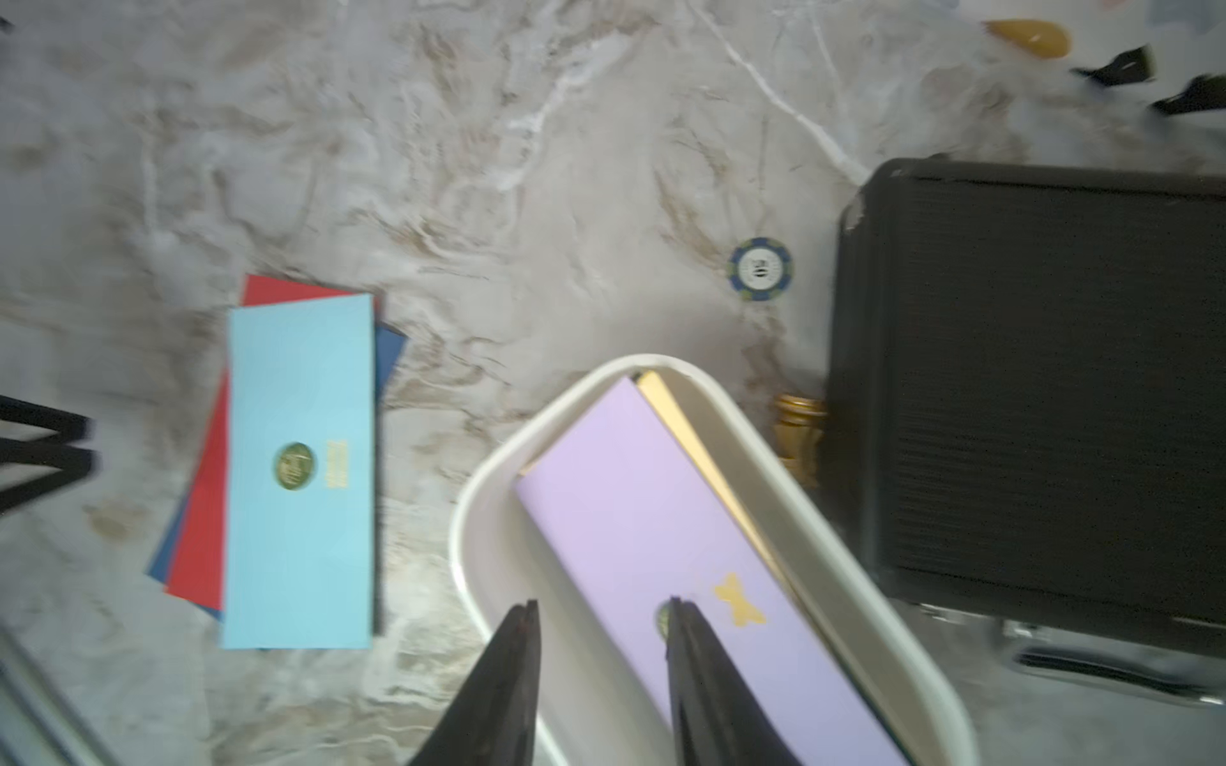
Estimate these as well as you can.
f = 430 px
which way does the red envelope at column 193, row 581 move in the image to get to the white storage box at column 597, row 724, up or down? Down.
To get to the red envelope at column 193, row 581, must the white storage box at column 597, row 724 move right or left in the picture? Left.
To place the red envelope at column 193, row 581 at the blue-and-green round chip at column 760, row 264, would a person move it down or up in the picture? Up.
Which horizontal direction does the red envelope at column 193, row 581 take toward the blue-and-green round chip at column 760, row 264 in this image, right or left? Right.
Suppose the fingers open to 7 centimetres. Is the blue-and-green round chip at column 760, row 264 narrow enough to slip between them? Write 1 for yes and 0 for no. 1
